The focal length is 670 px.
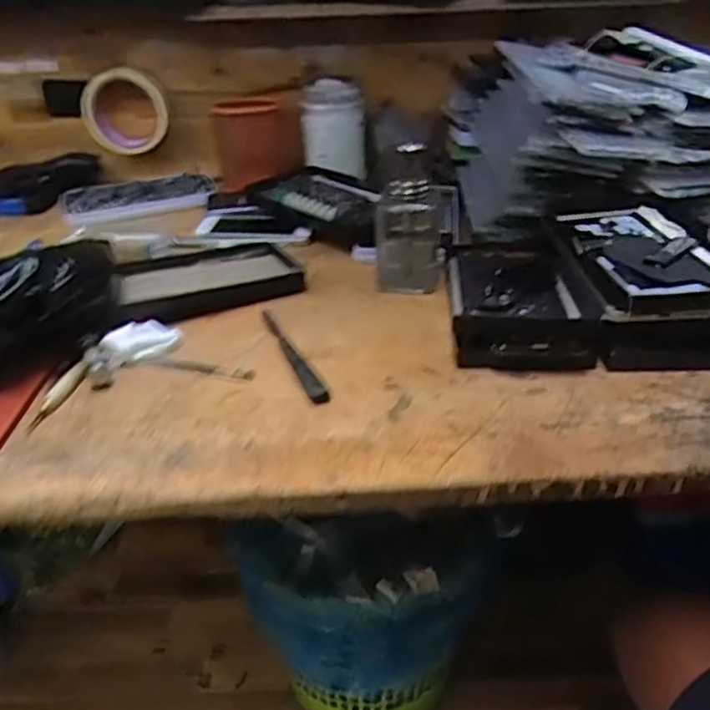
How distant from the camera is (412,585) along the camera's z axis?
1.996 feet

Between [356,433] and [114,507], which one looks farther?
[356,433]

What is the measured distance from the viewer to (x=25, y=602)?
95.1cm

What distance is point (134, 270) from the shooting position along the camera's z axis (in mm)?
608

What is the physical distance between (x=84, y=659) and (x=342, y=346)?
27.19 inches

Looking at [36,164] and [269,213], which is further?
[36,164]

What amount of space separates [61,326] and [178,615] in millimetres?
617

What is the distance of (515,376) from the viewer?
475mm

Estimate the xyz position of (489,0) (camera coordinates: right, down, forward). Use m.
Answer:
(0.137, -0.361, 0.677)

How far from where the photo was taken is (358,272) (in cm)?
61.6

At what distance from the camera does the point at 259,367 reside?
1.615 ft

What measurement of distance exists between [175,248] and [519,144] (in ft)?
1.12

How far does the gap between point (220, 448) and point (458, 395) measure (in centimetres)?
16.5

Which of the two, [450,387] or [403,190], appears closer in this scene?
[450,387]

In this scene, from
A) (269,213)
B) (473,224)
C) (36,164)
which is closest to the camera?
(473,224)

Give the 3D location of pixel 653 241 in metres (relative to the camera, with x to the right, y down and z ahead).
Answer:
(0.234, -0.089, 0.521)

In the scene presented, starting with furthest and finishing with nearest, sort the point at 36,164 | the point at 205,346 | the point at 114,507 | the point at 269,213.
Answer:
1. the point at 36,164
2. the point at 269,213
3. the point at 205,346
4. the point at 114,507

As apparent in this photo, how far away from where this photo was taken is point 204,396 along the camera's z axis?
18.42 inches

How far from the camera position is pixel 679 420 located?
1.405ft

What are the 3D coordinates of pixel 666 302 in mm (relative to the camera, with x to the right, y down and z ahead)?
(207, -35, 442)

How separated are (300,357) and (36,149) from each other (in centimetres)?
50.7

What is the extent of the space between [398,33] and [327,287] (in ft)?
1.03

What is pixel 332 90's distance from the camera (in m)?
0.73
